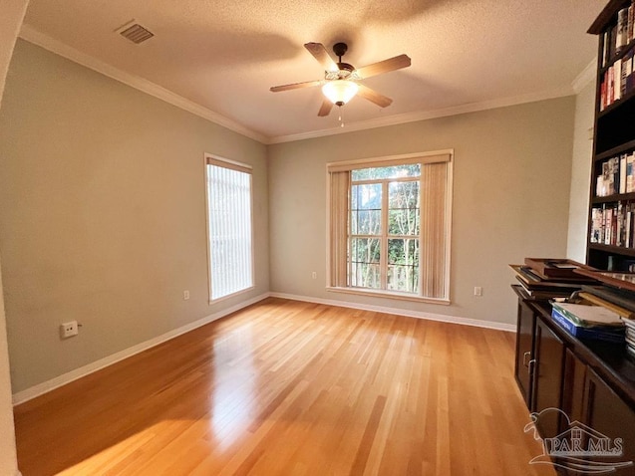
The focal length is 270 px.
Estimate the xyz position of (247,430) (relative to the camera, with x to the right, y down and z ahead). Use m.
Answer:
(-0.44, 1.23, 1.69)

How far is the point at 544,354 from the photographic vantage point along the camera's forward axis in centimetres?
157

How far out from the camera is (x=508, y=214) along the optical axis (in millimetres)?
3159

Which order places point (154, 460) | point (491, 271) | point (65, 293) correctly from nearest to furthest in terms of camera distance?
point (154, 460) → point (65, 293) → point (491, 271)

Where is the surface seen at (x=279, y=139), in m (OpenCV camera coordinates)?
(-0.64, -1.65, 4.46)

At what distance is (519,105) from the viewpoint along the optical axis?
9.93 ft

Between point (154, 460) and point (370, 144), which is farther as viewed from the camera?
point (370, 144)

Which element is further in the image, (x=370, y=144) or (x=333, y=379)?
(x=370, y=144)

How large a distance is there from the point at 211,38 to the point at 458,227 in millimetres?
3256

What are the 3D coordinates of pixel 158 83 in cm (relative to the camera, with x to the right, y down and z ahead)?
(-163, -158, 271)

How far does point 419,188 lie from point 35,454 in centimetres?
415

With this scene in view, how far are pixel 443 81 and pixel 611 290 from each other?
2339 millimetres

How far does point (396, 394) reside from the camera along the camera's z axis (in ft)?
6.71

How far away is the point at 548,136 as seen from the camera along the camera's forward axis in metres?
2.94

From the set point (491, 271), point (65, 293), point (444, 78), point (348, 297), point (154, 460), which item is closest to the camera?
point (154, 460)

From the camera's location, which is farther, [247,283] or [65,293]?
[247,283]

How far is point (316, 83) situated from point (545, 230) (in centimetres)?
297

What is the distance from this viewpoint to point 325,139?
4.13 meters

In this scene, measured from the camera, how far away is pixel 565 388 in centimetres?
130

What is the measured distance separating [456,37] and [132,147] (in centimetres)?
302

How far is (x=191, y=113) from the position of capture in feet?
10.6

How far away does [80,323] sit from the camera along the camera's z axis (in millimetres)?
2277

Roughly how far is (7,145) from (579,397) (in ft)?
12.0
